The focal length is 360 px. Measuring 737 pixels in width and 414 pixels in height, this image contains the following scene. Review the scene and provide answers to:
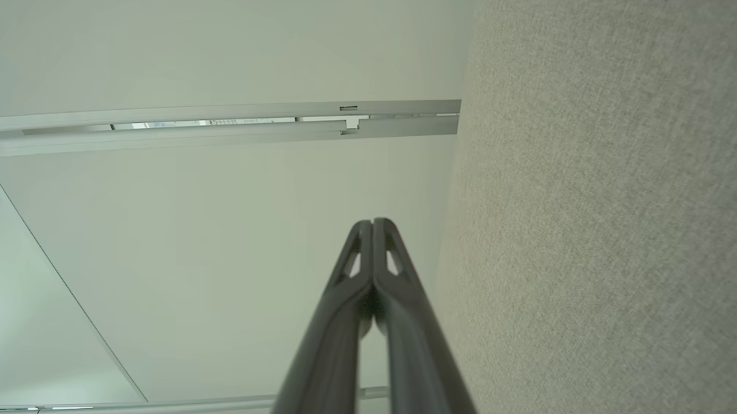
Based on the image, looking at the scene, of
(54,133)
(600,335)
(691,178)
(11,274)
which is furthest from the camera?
(11,274)

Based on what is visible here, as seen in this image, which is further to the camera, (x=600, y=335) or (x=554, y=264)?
(x=554, y=264)

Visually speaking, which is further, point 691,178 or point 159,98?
point 159,98

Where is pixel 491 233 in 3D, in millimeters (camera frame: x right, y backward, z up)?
(103, -304, -22)

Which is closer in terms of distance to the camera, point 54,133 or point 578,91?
point 578,91

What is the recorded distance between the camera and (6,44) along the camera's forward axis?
0.594m

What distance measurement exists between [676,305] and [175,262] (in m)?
0.970

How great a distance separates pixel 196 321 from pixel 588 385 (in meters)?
1.049

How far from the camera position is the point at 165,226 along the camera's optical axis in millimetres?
831

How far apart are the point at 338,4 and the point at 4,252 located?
978mm

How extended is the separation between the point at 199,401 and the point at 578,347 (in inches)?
54.95

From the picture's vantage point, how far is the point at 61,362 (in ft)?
3.537

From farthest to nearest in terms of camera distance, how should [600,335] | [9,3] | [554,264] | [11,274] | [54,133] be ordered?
[11,274] → [54,133] → [9,3] → [554,264] → [600,335]

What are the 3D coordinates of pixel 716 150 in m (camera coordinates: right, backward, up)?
(0.120, -0.121, 0.020)

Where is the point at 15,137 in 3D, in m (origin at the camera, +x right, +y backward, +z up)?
(-0.710, -0.685, 0.139)

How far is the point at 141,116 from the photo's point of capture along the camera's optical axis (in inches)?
26.92

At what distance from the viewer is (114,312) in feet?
3.191

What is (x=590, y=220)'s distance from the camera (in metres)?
0.184

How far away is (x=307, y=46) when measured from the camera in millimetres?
643

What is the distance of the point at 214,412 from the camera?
1.276 m

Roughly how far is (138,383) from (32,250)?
58.7cm

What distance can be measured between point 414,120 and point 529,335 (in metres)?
0.552

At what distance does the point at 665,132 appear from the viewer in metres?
0.140
